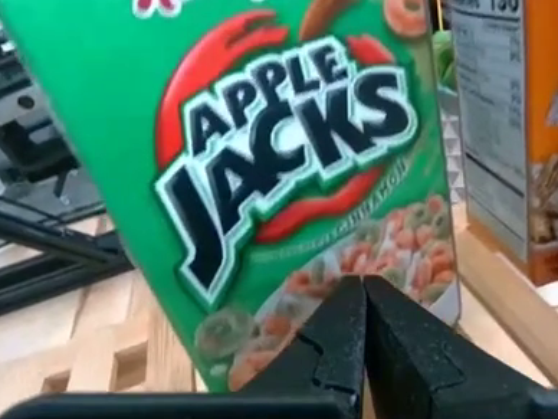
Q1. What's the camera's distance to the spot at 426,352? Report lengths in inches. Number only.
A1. 2.6

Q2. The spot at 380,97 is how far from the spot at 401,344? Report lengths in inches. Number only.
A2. 2.3

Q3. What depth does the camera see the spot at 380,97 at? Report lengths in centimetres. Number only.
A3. 10.6

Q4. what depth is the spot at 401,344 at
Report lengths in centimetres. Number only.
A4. 6.9

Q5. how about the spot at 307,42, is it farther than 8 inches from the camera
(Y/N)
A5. N

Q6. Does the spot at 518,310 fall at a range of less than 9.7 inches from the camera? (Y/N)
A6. Y

